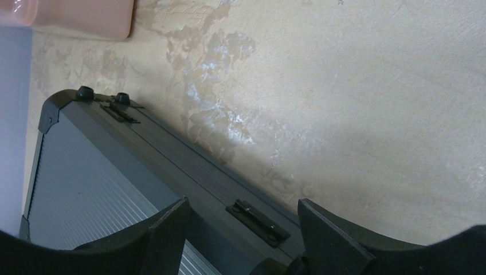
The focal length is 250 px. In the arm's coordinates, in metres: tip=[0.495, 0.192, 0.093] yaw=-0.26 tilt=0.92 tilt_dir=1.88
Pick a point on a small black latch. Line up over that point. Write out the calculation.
Small black latch: pixel (249, 215)
Where the gripper would land: (296, 183)
Gap right in the image: about -0.007 m
Gap up in the image: about -0.012 m
Image right, in the arm's axes = (cos(yaw), sin(yaw)) = (cos(-0.26), sin(-0.26)) = (0.966, -0.257)
Image up, in the arm's axes = (-sin(yaw), cos(yaw)) = (0.257, 0.966)
Move = gap right * image right + gap up * image up = -0.007 * (0.966, -0.257) + (-0.012) * (0.257, 0.966) = (-0.010, -0.010) m
New position = tip + move = (0.495, 0.192) + (-0.010, -0.010) = (0.485, 0.182) m
Distance to move = sqrt((-0.010)^2 + (-0.010)^2) = 0.014 m
Already lined up (within 0.02 m)? 0.014 < 0.02, so yes
